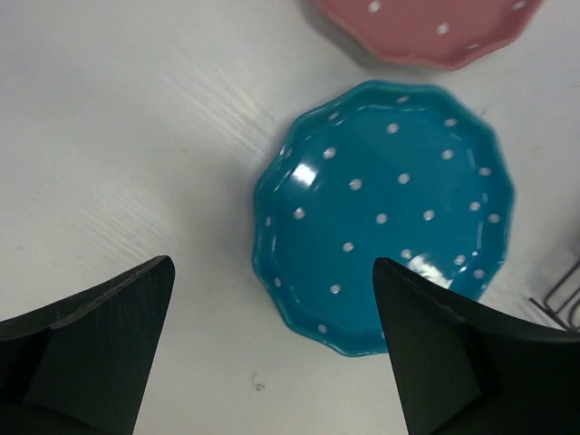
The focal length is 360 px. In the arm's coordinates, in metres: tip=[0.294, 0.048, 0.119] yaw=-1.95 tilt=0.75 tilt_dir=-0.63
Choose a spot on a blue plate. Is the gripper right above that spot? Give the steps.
Blue plate: at (390, 171)
Spot straight below the gripper: (245, 223)
Error right in the image ≈ 0.102 m
Error up in the image ≈ 0.036 m
Image right, in the arm's axes = (cos(yaw), sin(yaw)) = (cos(-1.95), sin(-1.95)) = (-0.370, -0.929)
Image up, in the arm's axes = (-sin(yaw), cos(yaw)) = (0.929, -0.370)
Move = error right × image right + error up × image up = 0.102 × (-0.370, -0.929) + 0.036 × (0.929, -0.370) = (-0.004, -0.108) m
Target = tip + move = (0.294, 0.048) + (-0.004, -0.108) = (0.290, -0.060) m
Distance to move = √((-0.004)² + (-0.108)²) = 0.108 m
Lined up (within 0.02 m)? 0.108 ≥ 0.02, so no
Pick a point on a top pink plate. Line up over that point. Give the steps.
Top pink plate: at (441, 33)
Spot straight below the gripper: (245, 223)
Error right in the image ≈ 0.134 m
Error up in the image ≈ 0.131 m
Image right, in the arm's axes = (cos(yaw), sin(yaw)) = (cos(-1.95), sin(-1.95)) = (-0.370, -0.929)
Image up, in the arm's axes = (-sin(yaw), cos(yaw)) = (0.929, -0.370)
Move = error right × image right + error up × image up = 0.134 × (-0.370, -0.929) + 0.131 × (0.929, -0.370) = (0.072, -0.173) m
Target = tip + move = (0.294, 0.048) + (0.072, -0.173) = (0.366, -0.125) m
Distance to move = √(0.072² + (-0.173)²) = 0.187 m
Lined up before moving (within 0.02 m)? 0.187 ≥ 0.02, so no
